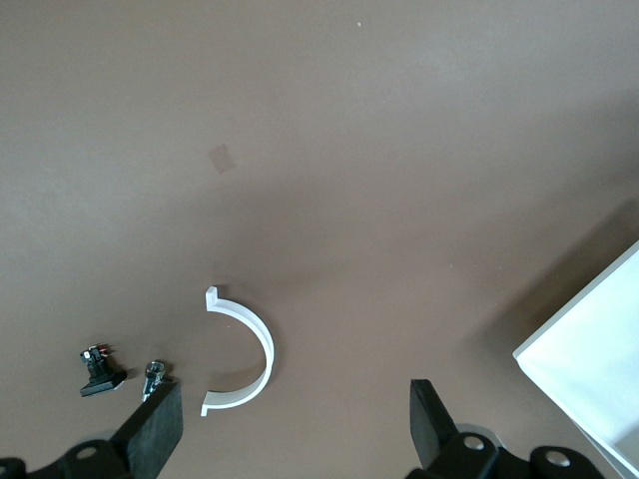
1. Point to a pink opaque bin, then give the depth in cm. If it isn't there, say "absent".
absent
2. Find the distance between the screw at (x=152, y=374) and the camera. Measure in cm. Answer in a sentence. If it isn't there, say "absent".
It's roughly 53.8 cm from the lens.
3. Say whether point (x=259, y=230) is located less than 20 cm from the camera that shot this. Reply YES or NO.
NO.
